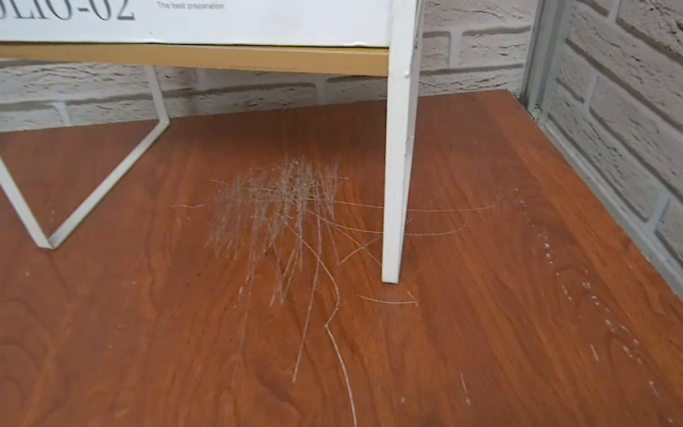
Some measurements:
The direct distance between the surface at x=347, y=37 and the surface at x=616, y=194 works out to 361 millimetres.
Of the surface at x=616, y=194 and the surface at x=414, y=390, nearest the camera position is the surface at x=414, y=390.
Going straight from the surface at x=93, y=216 to the surface at x=195, y=314 covers 169 millimetres.
The range from the camera to the surface at x=347, y=37 is 241 millimetres.
The distance from the camera to the surface at x=499, y=213 is 396 millimetres.
The surface at x=195, y=314 sits 339 millimetres from the camera.
